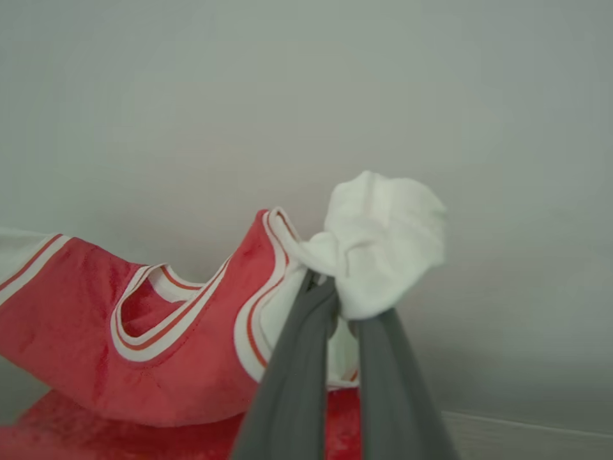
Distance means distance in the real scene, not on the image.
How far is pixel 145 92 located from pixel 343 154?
0.17m

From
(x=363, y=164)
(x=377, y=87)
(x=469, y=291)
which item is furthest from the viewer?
(x=469, y=291)

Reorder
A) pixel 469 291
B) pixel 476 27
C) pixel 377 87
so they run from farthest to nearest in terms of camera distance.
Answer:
pixel 469 291, pixel 377 87, pixel 476 27

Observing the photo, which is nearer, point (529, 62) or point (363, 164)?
point (529, 62)

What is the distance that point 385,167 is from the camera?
0.827 feet

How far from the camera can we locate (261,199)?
0.999ft

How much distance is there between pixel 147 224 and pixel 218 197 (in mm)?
106

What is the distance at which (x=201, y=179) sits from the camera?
1.011 ft

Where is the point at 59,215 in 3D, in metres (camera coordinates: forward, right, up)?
(0.394, -0.296, 0.017)

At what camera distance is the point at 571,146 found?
20.4cm

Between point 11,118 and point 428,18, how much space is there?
0.39 meters

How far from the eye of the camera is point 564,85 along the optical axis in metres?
0.18

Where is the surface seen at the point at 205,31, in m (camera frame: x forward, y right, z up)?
(0.225, -0.072, 0.142)

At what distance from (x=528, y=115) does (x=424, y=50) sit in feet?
0.29

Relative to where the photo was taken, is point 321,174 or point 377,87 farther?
point 321,174

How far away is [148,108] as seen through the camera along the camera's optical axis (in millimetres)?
275

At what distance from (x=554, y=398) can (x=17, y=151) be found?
2.114 ft

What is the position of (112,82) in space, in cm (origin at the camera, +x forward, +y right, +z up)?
(26.8, -16.2, 12.3)

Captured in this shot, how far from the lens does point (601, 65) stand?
17.2 cm

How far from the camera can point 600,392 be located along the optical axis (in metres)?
0.30

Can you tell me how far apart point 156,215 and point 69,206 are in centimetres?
11.4

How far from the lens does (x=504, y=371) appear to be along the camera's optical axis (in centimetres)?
32.7

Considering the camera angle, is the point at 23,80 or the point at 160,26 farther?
the point at 23,80
